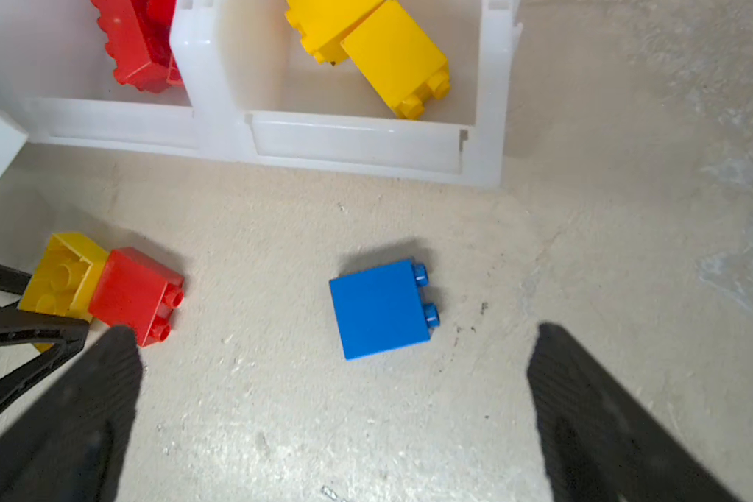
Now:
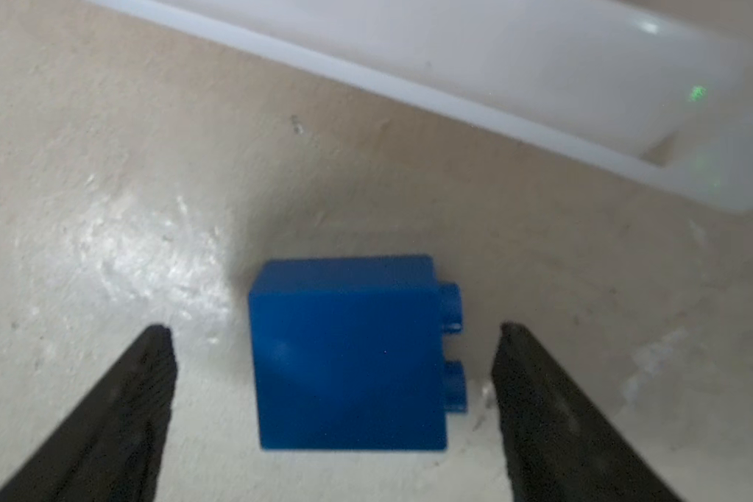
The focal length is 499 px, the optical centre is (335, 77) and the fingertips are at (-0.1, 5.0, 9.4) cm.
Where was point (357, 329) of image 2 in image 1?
[379, 288]
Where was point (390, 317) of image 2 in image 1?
[392, 279]
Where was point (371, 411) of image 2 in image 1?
[393, 329]
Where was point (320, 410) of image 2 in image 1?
[370, 336]
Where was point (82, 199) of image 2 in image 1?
[249, 265]
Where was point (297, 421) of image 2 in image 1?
[360, 344]
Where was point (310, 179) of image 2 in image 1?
[351, 231]
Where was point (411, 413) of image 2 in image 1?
[412, 328]
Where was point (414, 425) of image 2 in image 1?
[415, 333]
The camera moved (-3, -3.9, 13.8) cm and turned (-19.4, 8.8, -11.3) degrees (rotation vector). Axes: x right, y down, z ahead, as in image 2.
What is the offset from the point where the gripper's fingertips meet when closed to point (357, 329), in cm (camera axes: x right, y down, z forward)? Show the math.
Match in image 1: (379, 288)
Lens distortion: small
Corrected for the turn = (379, 288) rotated by (19.4, -8.8, 11.3) degrees = (278, 106)
Parallax in y = 106 - 329 = -223 px
Pixels from centre = 106 - 77 = 29 px
Depth = (focal length * move down - pixels from centre * move ahead) / parallax = (499 * (-3.9) - 29 * 13.8) / (-223) = (-1946.1 - 400.2) / (-223) = -2346.3 / (-223) = 10.5 cm
Right of the camera ≈ 0.5 cm
Down from the camera ≈ 5.0 cm
Offset = (right, down, depth) - fingertips = (0.5, 5.0, 10.5) - (-0.1, 5.0, 9.4) = (0.6, 0.0, 1.1) cm
If I closed now, would that point be between the fingertips? maybe
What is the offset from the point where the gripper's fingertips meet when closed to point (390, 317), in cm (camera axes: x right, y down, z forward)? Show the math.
Match in image 1: (392, 279)
Lens distortion: small
Corrected for the turn = (392, 279) rotated by (19.4, -8.8, 11.3) degrees = (292, 100)
Parallax in y = 100 - 317 = -217 px
Pixels from centre = 100 - 77 = 23 px
Depth = (focal length * move down - pixels from centre * move ahead) / parallax = (499 * (-3.9) - 23 * 13.8) / (-217) = (-1946.1 - 317.4) / (-217) = -2263.5 / (-217) = 10.4 cm
Right of the camera ≈ 1.2 cm
Down from the camera ≈ 4.7 cm
Offset = (right, down, depth) - fingertips = (1.2, 4.7, 10.4) - (-0.1, 5.0, 9.4) = (1.3, -0.3, 1.0) cm
If I closed now, would that point be between the fingertips? maybe
